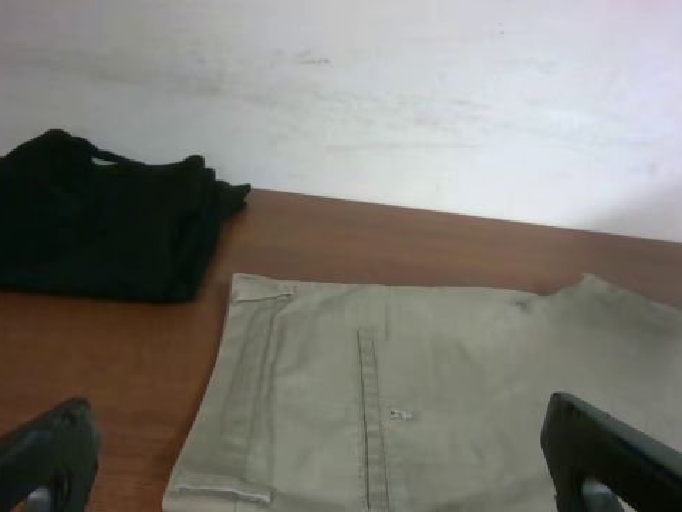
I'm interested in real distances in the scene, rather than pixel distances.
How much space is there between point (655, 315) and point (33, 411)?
0.56 meters

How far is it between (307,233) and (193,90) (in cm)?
23.2

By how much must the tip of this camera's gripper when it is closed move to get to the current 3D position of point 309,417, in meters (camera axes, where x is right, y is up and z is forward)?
(-0.017, -0.075, 0.215)

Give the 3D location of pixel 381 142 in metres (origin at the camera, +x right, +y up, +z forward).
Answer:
(0.051, 0.145, 0.596)

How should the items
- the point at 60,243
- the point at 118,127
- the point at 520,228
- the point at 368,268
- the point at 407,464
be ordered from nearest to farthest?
the point at 407,464, the point at 60,243, the point at 368,268, the point at 118,127, the point at 520,228

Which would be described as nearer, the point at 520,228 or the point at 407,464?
the point at 407,464

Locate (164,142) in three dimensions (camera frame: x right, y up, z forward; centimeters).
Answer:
(-23.4, 14.9, 60.0)

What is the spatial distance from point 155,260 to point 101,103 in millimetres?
301

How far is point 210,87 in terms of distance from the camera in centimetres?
56.4

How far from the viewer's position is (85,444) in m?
0.09

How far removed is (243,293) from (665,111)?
55.1 cm

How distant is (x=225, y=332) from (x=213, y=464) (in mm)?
119

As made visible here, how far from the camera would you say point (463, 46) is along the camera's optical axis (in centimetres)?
53.8

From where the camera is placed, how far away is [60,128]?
0.59 m

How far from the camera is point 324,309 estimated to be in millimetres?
416

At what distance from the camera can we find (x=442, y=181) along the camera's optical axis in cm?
62.1

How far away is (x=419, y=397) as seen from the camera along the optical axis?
341 millimetres

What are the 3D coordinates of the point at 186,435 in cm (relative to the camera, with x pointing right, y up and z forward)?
(-9.7, -11.3, 28.4)

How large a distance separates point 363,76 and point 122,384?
428mm

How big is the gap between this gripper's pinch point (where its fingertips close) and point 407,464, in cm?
22.3

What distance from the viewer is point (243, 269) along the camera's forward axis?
0.45 metres

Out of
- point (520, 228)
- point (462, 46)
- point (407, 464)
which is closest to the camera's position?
point (407, 464)

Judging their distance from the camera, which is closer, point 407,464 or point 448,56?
point 407,464

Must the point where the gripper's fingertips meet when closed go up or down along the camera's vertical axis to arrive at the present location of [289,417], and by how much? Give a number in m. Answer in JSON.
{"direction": "down", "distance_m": 0.074}

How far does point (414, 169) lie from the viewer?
2.017ft

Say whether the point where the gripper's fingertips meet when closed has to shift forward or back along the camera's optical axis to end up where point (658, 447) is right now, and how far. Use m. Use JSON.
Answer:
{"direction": "back", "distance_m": 0.024}
